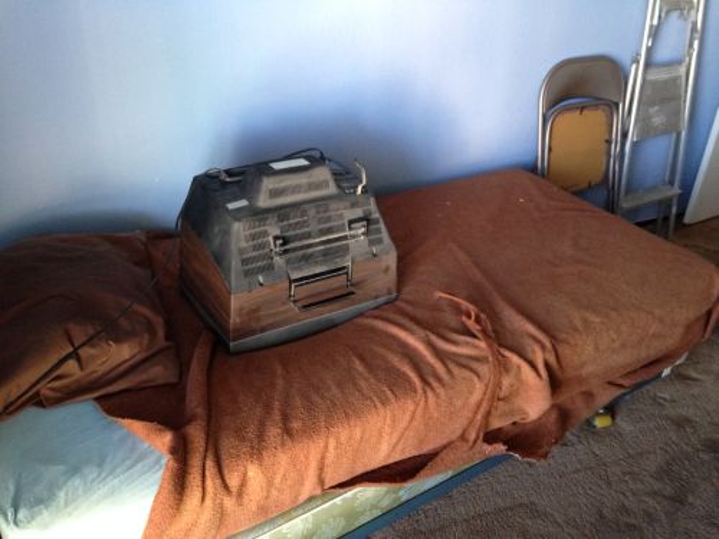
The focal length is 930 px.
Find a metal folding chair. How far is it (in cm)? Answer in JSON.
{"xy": [581, 124], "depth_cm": 476.7}
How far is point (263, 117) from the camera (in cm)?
402.5
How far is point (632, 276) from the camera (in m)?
3.936
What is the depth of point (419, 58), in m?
4.265
